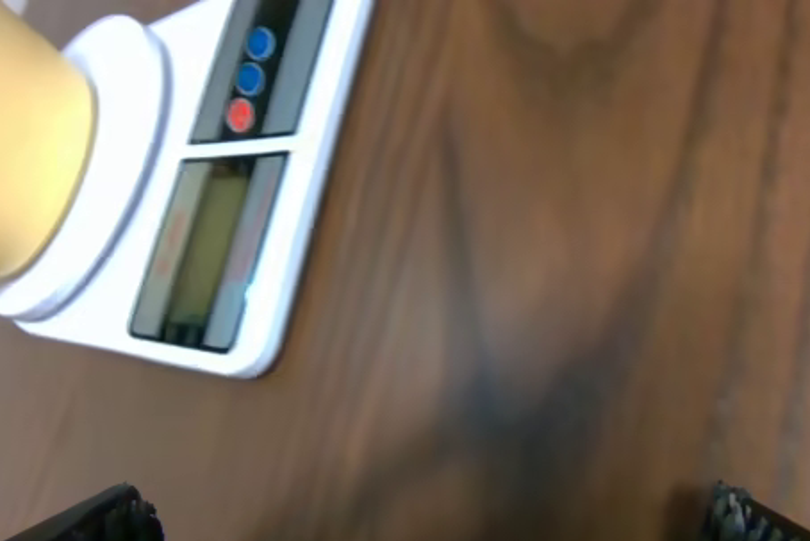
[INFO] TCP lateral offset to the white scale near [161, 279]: Left 9 cm.
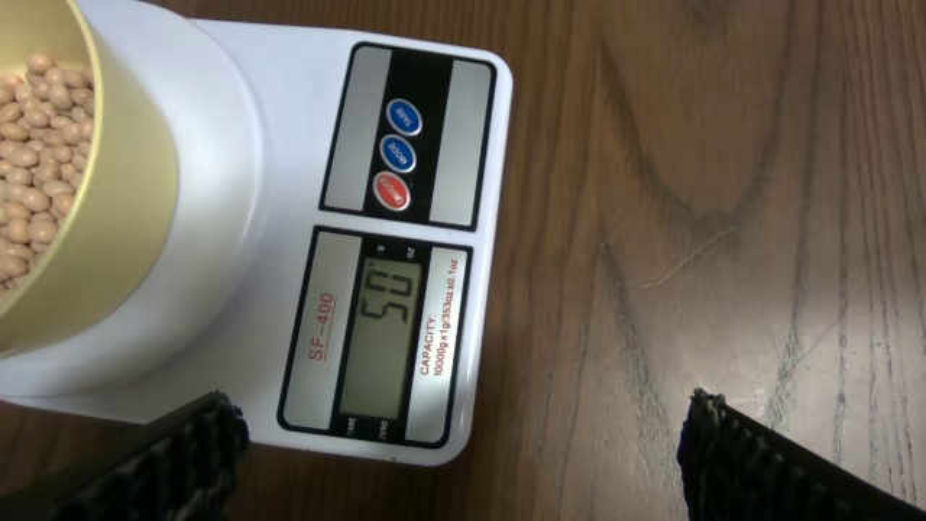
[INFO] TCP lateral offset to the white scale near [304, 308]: Left 5 cm.
